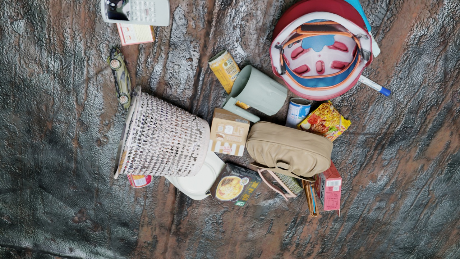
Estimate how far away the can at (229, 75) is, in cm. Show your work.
Edges: (215, 55), (249, 106)
Actual span parallel to the image plane ~ 15.3 cm
Apparent span = sqrt((249 - 215)**2 + (106 - 55)**2) = 61 px
Focal length ~ 330 px
Depth = focal length * actual span / apparent span = 330 * 15.3 / 61 = 82.8 cm
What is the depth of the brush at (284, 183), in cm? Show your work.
Edges: (259, 168), (295, 197)
Actual span parallel to the image plane ~ 13.1 cm
Apparent span = sqrt((295 - 259)**2 + (197 - 168)**2) = 46 px
Depth = focal length * actual span / apparent span = 330 * 13.1 / 46 = 94.0 cm
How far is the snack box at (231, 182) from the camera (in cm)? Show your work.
Edges: (245, 168), (224, 201)
Actual span parallel to the image plane ~ 11.2 cm
Apparent span = sqrt((245 - 224)**2 + (201 - 168)**2) = 39 px
Depth = focal length * actual span / apparent span = 330 * 11.2 / 39 = 94.8 cm
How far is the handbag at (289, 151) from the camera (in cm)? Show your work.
Edges: (246, 140), (331, 162)
Actual span parallel to the image plane ~ 21.4 cm
Apparent span = sqrt((331 - 246)**2 + (162 - 140)**2) = 88 px
Depth = focal length * actual span / apparent span = 330 * 21.4 / 88 = 80.2 cm
